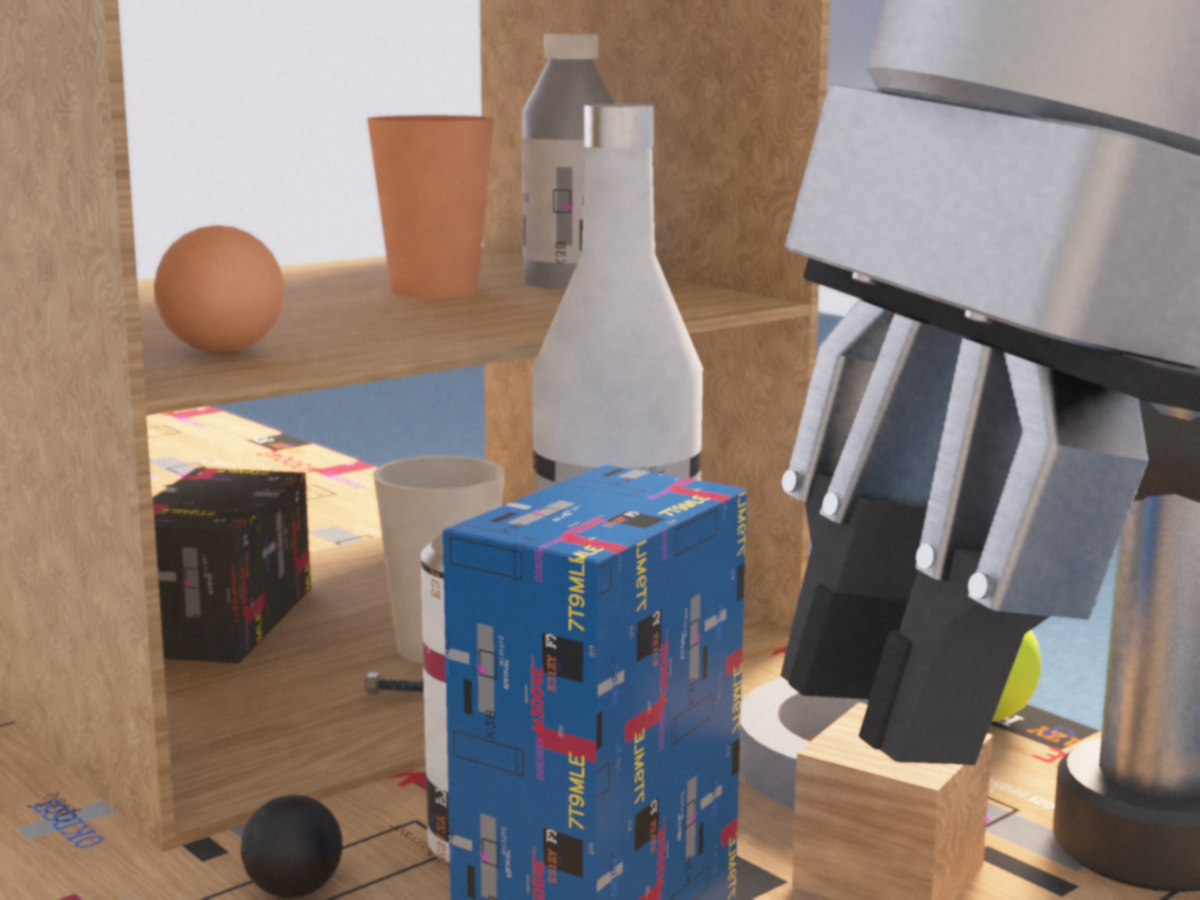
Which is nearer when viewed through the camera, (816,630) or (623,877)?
(816,630)

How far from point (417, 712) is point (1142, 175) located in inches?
23.47

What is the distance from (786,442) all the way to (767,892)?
1.006 feet

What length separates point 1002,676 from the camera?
1.007ft

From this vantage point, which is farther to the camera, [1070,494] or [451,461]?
[451,461]

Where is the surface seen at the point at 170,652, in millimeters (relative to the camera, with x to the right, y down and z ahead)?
(-229, 108, 866)

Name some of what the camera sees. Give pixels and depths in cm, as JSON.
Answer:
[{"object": "block", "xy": [885, 820], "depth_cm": 62.1}, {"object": "ball", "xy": [219, 289], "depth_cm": 69.4}]

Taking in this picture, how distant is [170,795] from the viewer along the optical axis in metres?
0.67

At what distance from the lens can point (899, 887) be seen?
624 millimetres

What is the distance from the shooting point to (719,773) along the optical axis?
0.61m

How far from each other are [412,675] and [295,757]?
0.11 meters

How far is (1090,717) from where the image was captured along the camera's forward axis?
2.75 m

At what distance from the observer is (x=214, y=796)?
713 millimetres

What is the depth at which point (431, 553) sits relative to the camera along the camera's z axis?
2.096 feet

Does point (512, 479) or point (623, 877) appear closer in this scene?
point (623, 877)

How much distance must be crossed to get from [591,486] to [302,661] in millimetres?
326

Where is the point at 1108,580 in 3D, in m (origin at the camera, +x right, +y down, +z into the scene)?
(1.074, 0.276, 3.431)

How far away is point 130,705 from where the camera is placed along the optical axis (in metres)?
0.68
